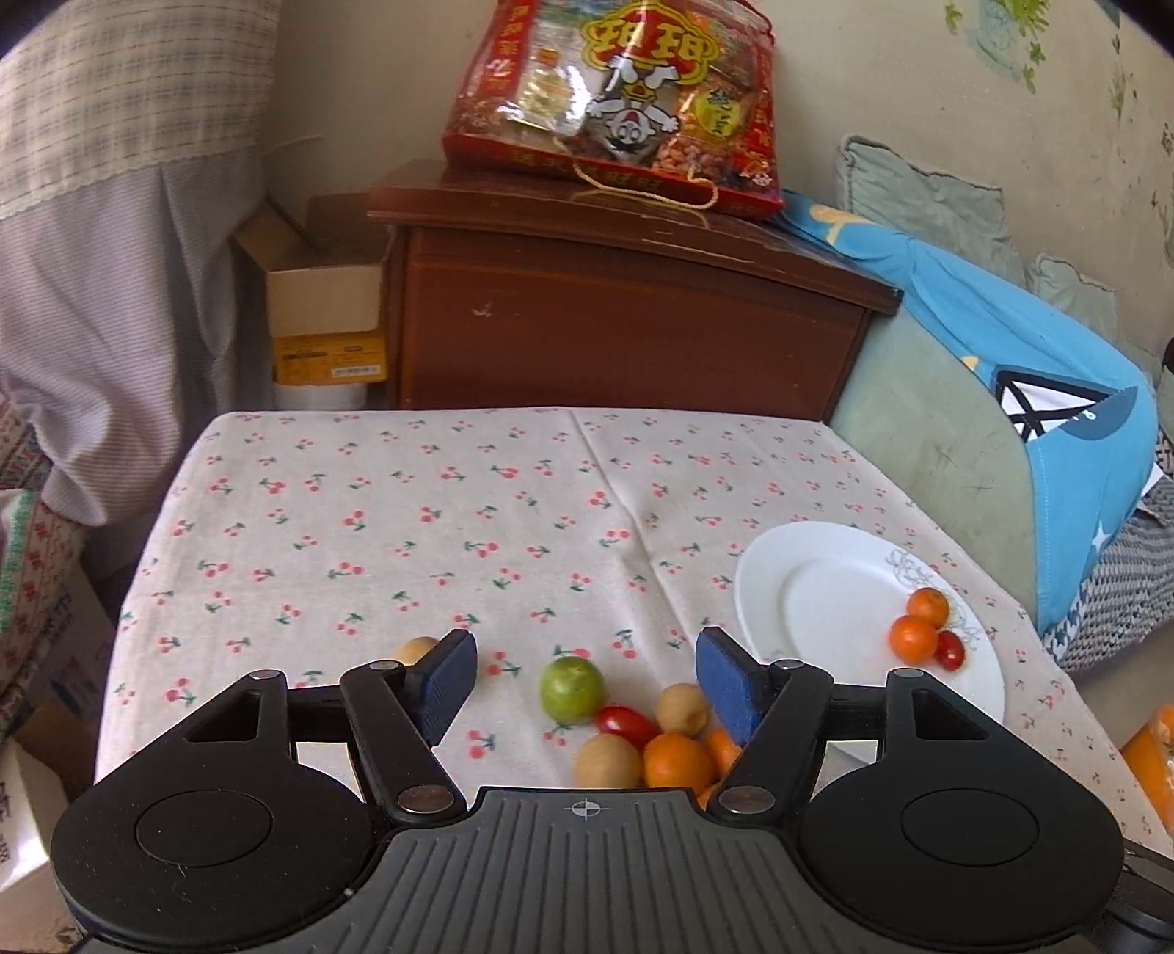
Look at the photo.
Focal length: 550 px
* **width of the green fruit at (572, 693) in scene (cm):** 2.7
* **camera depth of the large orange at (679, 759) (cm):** 19.9
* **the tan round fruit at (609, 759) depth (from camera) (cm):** 19.6
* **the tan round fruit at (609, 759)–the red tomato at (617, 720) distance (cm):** 2.5
